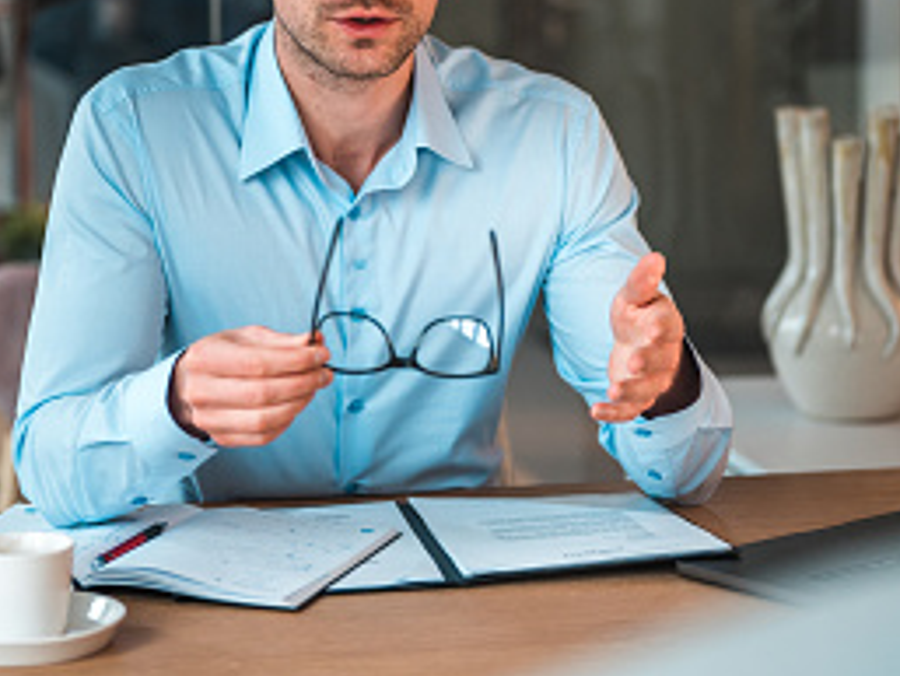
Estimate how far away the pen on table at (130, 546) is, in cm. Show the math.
Edge pixels: (94, 564), (167, 523)
Actual size ≈ 7.5 cm
Size in pixels = √((167 - 94)² + (564 - 523)²) = 84 px
Focal length ≈ 1880 px
Depth = focal length · actual size / size in pixels = 1880 · 7.5 / 84 = 167.9 cm
